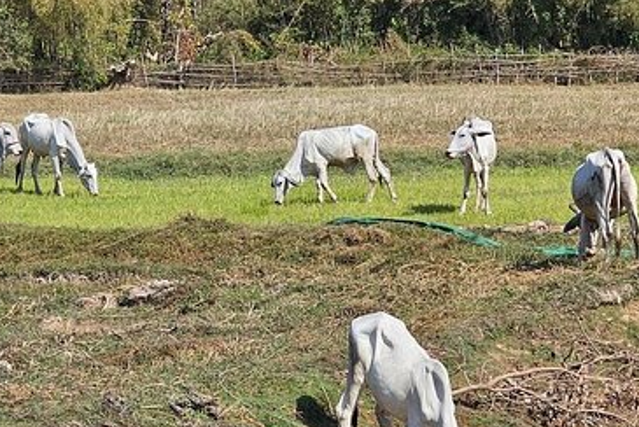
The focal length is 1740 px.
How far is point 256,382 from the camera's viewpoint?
13.4m

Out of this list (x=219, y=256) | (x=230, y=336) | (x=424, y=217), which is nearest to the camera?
(x=230, y=336)

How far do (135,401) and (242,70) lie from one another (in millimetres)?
48190

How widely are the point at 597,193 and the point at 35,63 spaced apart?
150ft

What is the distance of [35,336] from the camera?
15603 millimetres

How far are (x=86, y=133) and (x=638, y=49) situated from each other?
28.9 meters

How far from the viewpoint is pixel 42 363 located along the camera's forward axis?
564 inches

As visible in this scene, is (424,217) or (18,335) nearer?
(18,335)

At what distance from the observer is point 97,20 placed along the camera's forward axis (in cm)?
5745

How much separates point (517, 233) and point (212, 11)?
47659mm

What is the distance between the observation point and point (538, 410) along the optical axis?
14.5m

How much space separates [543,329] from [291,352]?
111 inches

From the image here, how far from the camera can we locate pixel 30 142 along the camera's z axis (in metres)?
30.5

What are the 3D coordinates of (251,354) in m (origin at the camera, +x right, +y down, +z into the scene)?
(-0.57, 1.18, 14.54)

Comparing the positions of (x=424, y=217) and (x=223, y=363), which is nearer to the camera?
(x=223, y=363)

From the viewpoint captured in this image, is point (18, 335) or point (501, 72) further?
point (501, 72)

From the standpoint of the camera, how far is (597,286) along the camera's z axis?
690 inches

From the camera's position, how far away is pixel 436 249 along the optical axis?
2000cm

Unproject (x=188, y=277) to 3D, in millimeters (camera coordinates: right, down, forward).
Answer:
(-1427, 695, 18939)

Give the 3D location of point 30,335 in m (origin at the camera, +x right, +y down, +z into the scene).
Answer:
(-2.61, 1.10, 15.72)

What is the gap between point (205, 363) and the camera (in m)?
14.1

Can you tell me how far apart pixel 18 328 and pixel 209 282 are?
2842mm

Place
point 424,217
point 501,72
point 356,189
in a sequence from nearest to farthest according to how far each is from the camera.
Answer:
point 424,217, point 356,189, point 501,72
